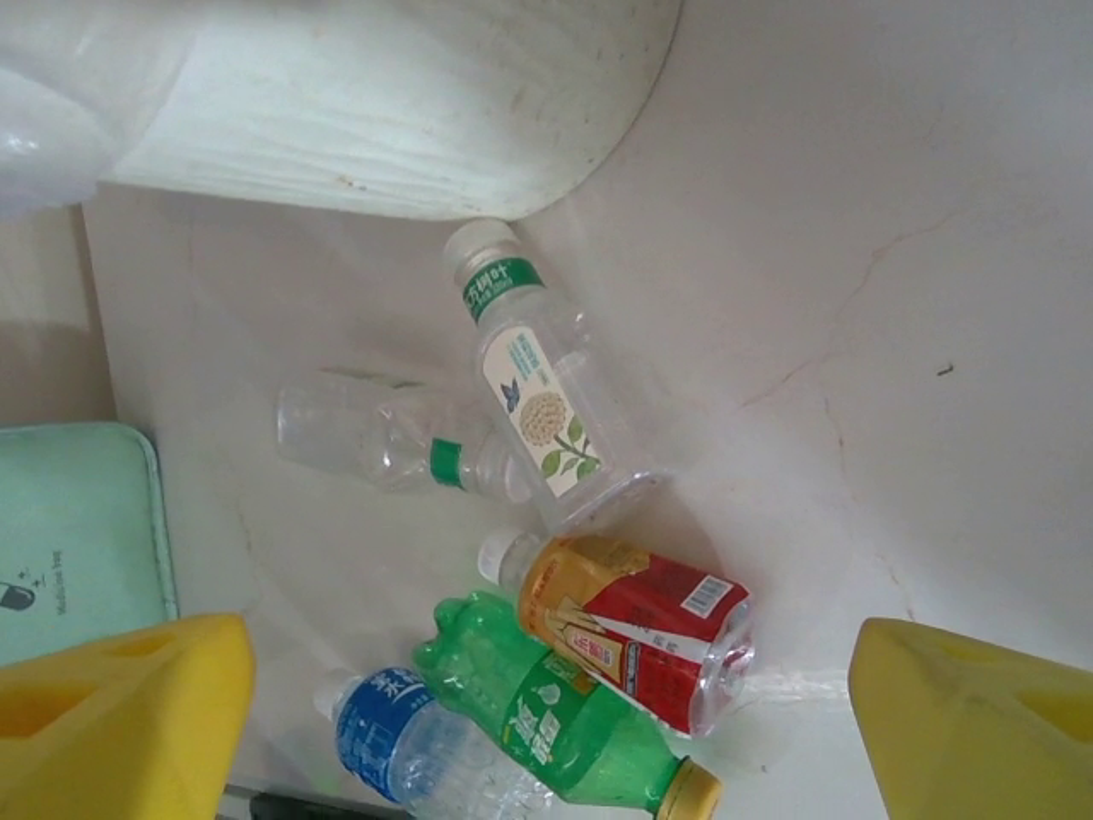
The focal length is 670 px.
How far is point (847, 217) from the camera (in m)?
0.267
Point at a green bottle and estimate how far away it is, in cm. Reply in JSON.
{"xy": [598, 750], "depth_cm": 29.6}
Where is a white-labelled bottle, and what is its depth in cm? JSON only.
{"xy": [403, 436], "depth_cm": 35.8}
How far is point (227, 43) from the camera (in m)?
0.169
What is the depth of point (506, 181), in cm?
30.3
